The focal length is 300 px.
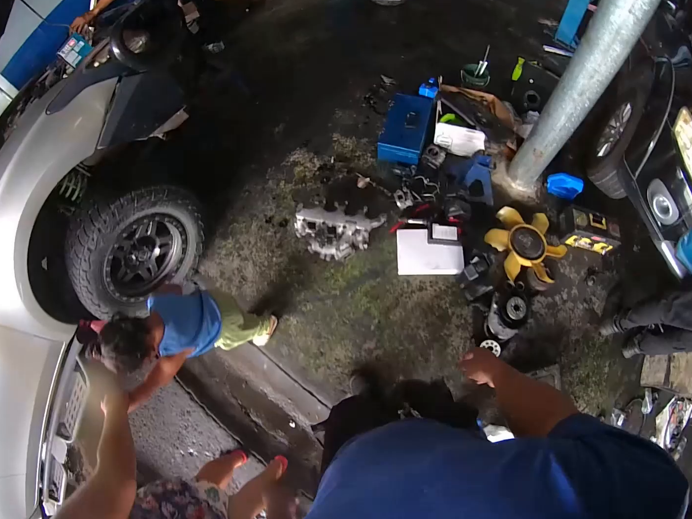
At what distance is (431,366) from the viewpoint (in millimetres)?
1290

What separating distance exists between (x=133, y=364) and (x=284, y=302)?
857 mm

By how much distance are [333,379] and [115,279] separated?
111.7 cm

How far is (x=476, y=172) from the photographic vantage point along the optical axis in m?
1.30

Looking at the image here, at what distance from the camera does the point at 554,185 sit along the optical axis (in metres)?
1.40

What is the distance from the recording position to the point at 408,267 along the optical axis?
1.39 metres

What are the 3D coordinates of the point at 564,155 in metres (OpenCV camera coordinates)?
(1.376, -0.703, 1.487)

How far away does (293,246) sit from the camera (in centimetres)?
152.6

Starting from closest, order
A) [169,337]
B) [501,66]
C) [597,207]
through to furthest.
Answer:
[169,337] < [597,207] < [501,66]

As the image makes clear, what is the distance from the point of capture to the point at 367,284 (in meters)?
1.42

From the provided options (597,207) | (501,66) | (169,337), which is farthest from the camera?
(501,66)

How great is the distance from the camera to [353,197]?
4.909 ft

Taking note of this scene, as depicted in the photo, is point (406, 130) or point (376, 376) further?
point (406, 130)

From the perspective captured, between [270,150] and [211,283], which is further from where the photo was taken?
[270,150]

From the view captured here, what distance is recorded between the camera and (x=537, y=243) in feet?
4.16

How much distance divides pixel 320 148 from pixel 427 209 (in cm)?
74.9

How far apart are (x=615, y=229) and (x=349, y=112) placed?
1.74 m

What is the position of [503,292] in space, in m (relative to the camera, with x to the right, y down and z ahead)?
(0.721, 0.143, 1.252)

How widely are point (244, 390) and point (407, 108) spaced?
1.79 m

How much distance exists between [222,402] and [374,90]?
214.2 cm

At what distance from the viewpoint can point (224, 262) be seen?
5.113 feet

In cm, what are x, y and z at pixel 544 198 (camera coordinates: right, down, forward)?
(115.8, -38.8, 148.4)
